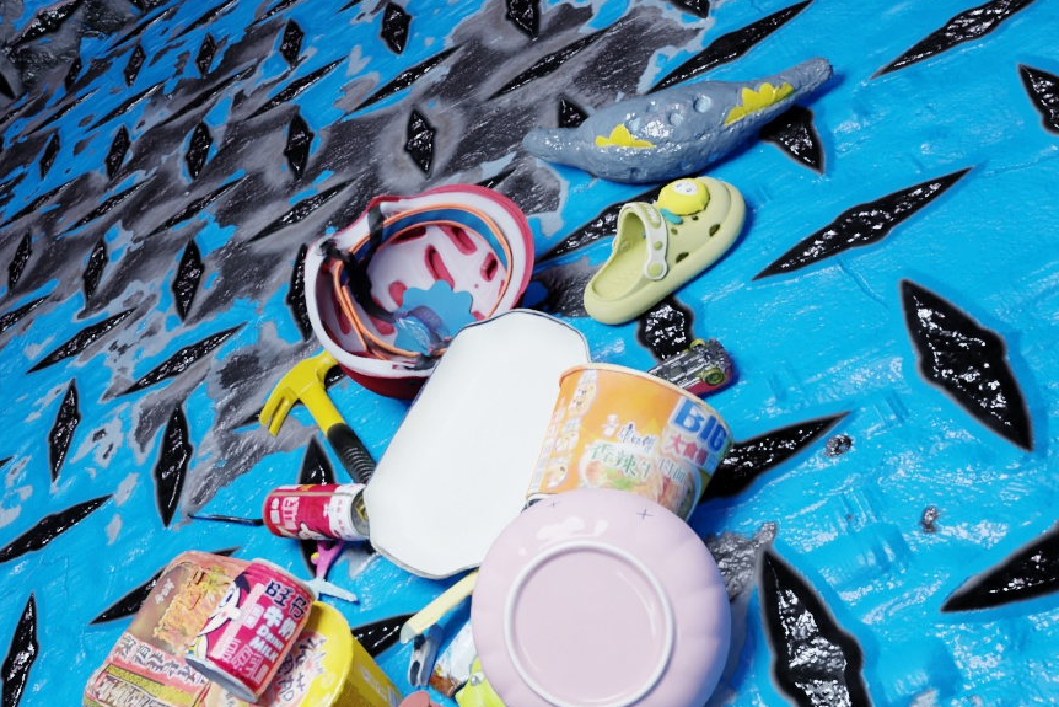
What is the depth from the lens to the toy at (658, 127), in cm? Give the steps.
Edge pixels: (532, 155), (831, 72)
Physical span across the line of sight: about 33.4 cm
Span in pixels = sqrt((831 - 532)^2 + (155 - 72)^2) = 310 px
Focal length: about 1130 px
Depth = focal length * physical span / span in pixels = 1130 * 33.4 / 310 = 121.7 cm
